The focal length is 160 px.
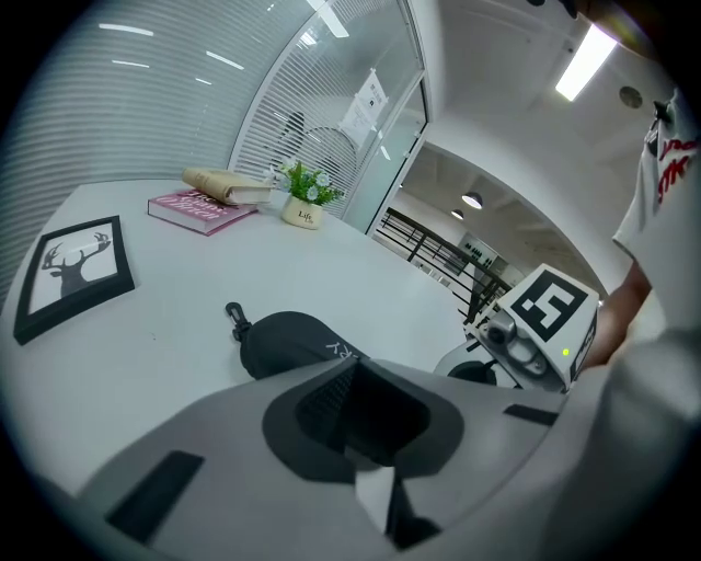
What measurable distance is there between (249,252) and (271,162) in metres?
0.68

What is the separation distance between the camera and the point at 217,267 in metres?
0.19

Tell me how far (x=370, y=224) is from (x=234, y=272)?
2292 mm

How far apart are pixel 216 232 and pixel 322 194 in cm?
31.2

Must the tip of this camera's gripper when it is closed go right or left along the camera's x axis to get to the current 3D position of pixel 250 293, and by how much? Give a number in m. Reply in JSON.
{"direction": "left", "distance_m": 0.136}

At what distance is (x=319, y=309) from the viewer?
0.22m

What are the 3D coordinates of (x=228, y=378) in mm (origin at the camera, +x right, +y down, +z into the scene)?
(-100, 81, 102)

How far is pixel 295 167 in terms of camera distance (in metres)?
0.41

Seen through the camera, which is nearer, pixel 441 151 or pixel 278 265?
pixel 278 265

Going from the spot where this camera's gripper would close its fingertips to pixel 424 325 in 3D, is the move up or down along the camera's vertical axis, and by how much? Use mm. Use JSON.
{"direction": "down", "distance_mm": 44}

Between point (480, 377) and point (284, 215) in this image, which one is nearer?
point (480, 377)

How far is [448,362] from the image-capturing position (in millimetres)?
153

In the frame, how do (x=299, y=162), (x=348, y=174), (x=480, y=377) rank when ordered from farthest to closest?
(x=348, y=174) > (x=299, y=162) > (x=480, y=377)

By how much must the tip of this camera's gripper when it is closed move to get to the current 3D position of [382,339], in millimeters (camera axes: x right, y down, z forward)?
(36, 35, 119)

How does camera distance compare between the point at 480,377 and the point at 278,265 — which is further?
the point at 278,265

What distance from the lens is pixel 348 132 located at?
87.8 centimetres

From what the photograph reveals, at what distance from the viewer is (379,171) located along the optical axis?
1.59m

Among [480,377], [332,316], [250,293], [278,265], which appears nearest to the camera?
[480,377]

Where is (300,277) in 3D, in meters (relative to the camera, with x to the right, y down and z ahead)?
(-0.085, -0.002, 0.264)

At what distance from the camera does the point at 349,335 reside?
0.680 ft

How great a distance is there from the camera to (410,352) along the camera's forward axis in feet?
0.75

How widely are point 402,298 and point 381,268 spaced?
0.452 feet

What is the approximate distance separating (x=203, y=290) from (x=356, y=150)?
1358 mm

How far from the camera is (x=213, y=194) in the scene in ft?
0.93

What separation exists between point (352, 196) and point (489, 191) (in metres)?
4.20

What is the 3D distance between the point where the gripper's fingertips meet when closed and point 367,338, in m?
0.11

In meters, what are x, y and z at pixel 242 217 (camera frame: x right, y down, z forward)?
(-0.272, -0.152, 0.350)
